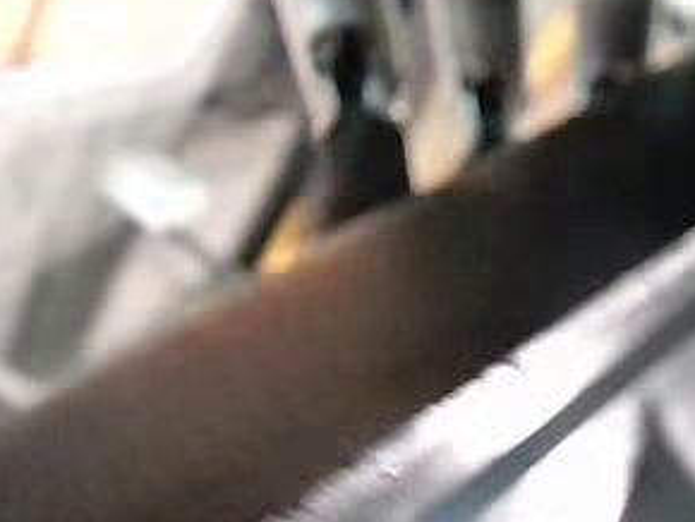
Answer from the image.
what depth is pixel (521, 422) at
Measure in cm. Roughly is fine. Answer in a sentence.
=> In this image, the depth of pixel (521, 422) is roughly 10 cm.
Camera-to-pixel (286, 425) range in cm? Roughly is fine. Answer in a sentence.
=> Relative to the camera, pixel (286, 425) sits at a depth of 8 cm.
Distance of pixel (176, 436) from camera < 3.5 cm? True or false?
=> False.
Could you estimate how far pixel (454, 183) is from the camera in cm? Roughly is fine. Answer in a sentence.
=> Pixel (454, 183) lies at roughly 9 cm from the camera.
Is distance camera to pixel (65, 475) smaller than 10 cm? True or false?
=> True.
